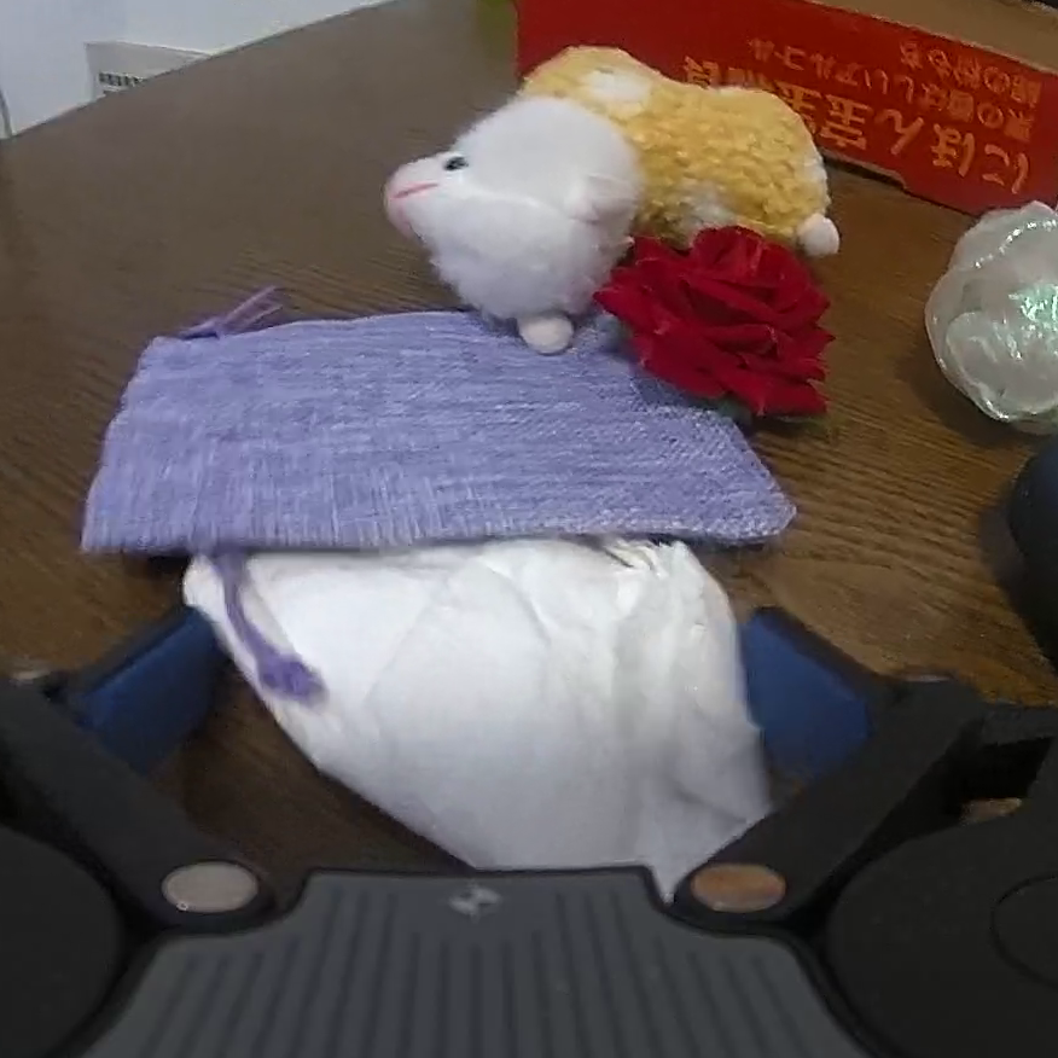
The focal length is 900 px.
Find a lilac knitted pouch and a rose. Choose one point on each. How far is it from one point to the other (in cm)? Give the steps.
Lilac knitted pouch: pixel (414, 441), depth ~ 19.7 cm
Rose: pixel (726, 319), depth ~ 19.6 cm
Difference across the image ~ 7.5 cm
Depth difference = 19.7 - 19.6 = 0.1 cm
Straight-line distance = sqrt(difference across the image**2 + depth difference**2) = sqrt(7.5**2 + 0.1**2) = 7.5 cm
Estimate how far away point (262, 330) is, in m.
0.241
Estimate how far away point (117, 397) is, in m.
0.226
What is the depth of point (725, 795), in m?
0.119
